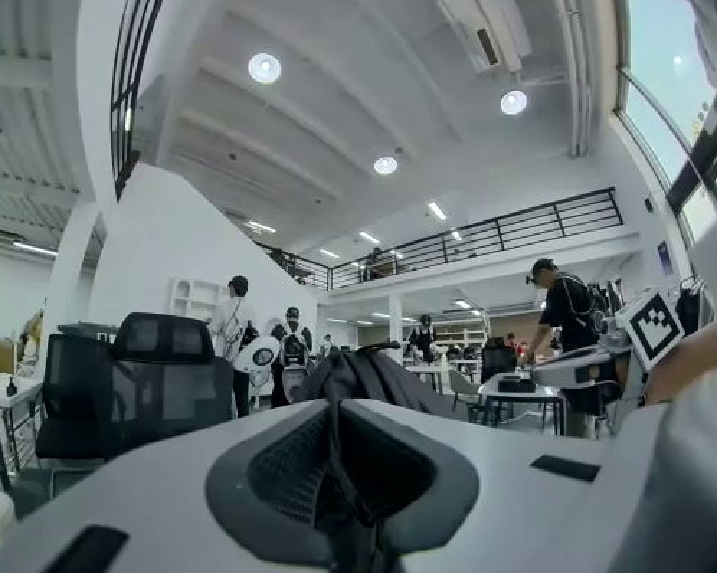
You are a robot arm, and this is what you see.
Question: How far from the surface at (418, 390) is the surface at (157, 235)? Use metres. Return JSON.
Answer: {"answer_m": 3.5}

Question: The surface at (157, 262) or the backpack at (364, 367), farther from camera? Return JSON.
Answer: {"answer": "surface at (157, 262)"}

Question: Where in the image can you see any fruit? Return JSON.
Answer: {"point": null}

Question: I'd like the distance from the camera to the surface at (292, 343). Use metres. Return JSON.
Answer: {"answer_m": 2.3}

